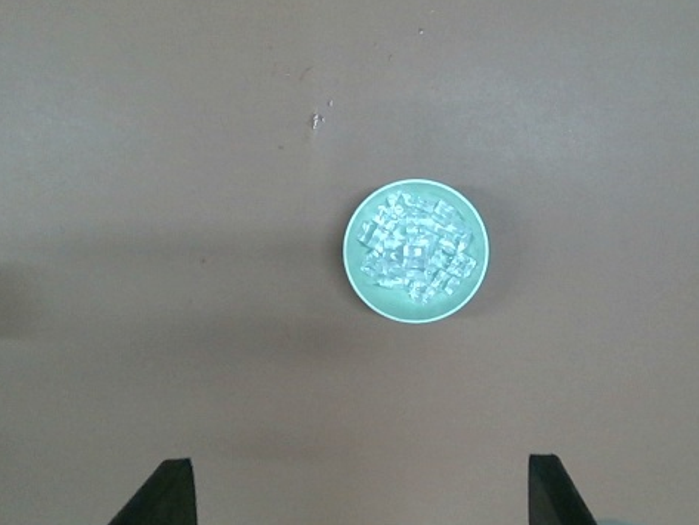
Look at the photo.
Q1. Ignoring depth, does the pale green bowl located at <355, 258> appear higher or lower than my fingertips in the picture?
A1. higher

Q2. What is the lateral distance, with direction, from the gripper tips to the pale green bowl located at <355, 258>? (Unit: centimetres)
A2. 2.7cm left

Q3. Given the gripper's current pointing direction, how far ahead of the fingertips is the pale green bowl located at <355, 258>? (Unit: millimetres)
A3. ~385mm

